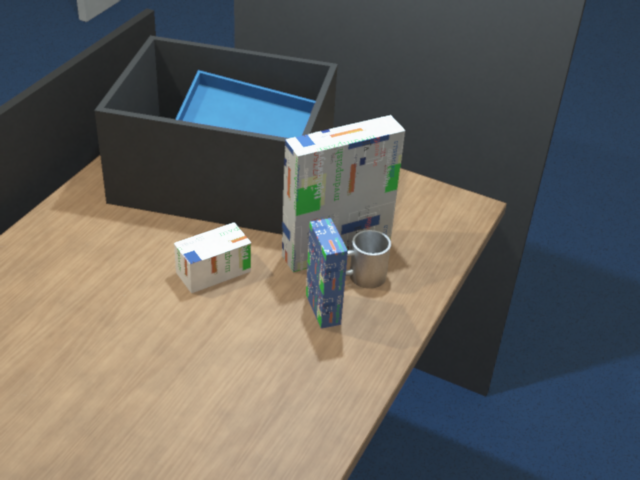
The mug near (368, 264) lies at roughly 170 cm from the camera.
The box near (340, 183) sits 168 cm from the camera.
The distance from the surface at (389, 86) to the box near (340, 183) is 67 cm.
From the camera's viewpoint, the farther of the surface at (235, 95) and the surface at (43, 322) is the surface at (235, 95).
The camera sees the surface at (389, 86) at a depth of 228 cm.
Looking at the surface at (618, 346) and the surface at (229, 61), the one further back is the surface at (618, 346).
